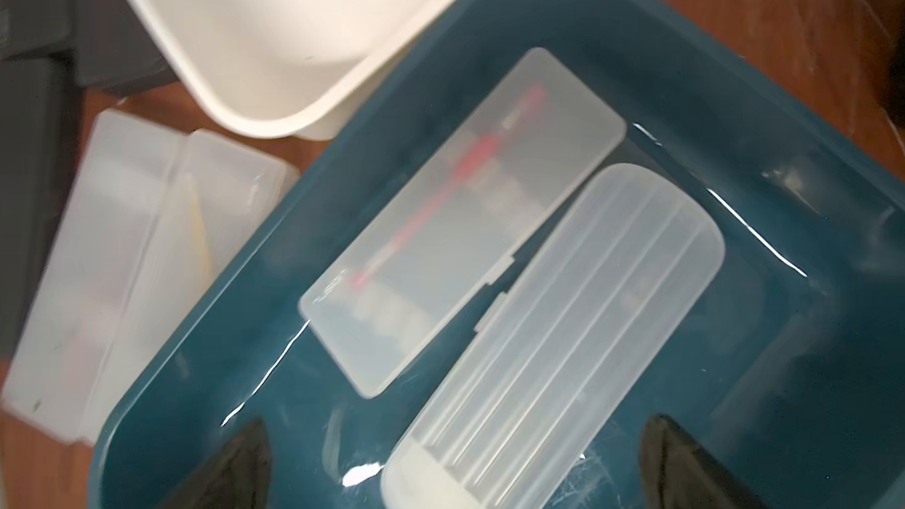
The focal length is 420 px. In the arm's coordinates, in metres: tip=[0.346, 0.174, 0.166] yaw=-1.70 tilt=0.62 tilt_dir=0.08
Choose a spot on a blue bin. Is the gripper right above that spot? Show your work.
Blue bin: at (827, 367)
Going straight down, the gripper lands at: (500, 339)
Offset right in the picture ≈ 0.158 m
Offset up in the picture ≈ -0.008 m
Picture right, in the arm's axes = (cos(yaw), sin(yaw)) = (cos(-1.70), sin(-1.70)) = (-0.129, -0.992)
Picture up, in the arm's axes = (-sin(yaw), cos(yaw)) = (0.992, -0.129)
Move = offset right * picture right + offset up * picture up = 0.158 * (-0.129, -0.992) + (-0.008) * (0.992, -0.129) = (-0.028, -0.156) m
Target = tip + move = (0.346, 0.174) + (-0.028, -0.156) = (0.318, 0.018) m
Distance to move = sqrt((-0.028)^2 + (-0.156)^2) = 0.158 m
Lined up (within 0.02 m)? 0.158 >= 0.02, so no
